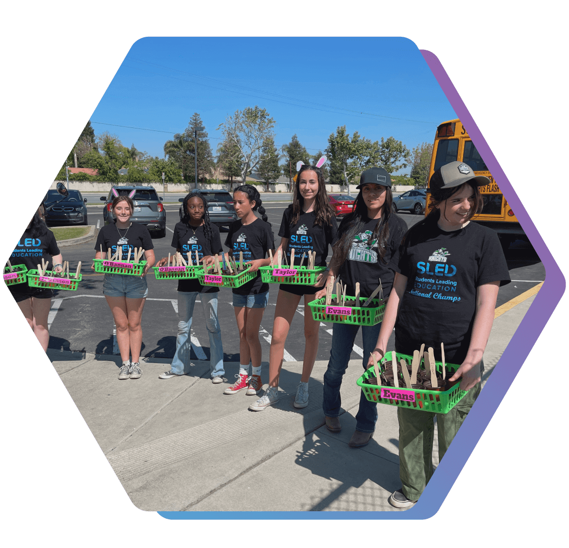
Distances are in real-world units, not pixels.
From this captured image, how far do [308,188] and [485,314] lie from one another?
1728 millimetres

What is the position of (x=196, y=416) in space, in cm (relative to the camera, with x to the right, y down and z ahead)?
(-76, 125, 375)

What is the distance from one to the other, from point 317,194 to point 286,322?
1.12 meters

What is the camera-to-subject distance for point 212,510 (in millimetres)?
2730

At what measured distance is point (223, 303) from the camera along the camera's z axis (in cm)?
733

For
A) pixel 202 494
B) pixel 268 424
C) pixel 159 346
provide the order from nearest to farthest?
1. pixel 202 494
2. pixel 268 424
3. pixel 159 346

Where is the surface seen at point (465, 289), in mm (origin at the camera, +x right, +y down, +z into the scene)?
(973, 86, 2311)

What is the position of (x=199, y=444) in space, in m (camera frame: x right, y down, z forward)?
(-0.66, 1.33, 3.34)

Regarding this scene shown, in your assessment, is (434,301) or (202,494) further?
(202,494)

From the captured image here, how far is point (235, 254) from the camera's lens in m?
3.96

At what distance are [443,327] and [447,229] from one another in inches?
21.6

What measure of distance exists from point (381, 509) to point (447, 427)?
2.42 feet

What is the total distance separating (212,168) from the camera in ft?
42.5

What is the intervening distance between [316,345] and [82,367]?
8.74 feet

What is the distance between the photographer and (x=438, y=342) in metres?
2.45

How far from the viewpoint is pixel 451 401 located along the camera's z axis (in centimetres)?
229

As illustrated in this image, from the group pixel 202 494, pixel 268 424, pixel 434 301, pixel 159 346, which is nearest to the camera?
pixel 434 301

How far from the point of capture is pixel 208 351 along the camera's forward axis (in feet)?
17.2

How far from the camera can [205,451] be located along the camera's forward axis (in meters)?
3.27

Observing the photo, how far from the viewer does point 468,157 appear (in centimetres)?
417

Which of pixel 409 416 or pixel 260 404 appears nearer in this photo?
pixel 409 416

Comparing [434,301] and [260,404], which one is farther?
[260,404]

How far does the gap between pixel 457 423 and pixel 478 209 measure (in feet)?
4.17
